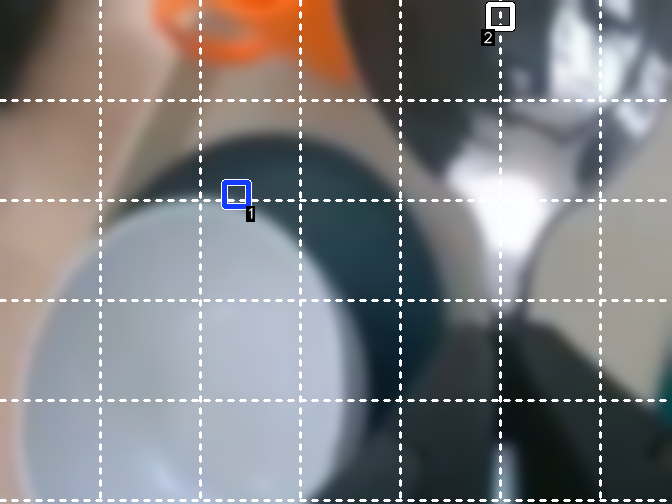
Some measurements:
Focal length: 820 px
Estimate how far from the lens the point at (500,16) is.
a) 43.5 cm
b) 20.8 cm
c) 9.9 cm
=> c
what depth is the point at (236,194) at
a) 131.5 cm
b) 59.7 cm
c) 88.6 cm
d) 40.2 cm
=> d
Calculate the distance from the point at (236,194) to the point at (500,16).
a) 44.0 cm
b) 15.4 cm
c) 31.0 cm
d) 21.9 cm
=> c
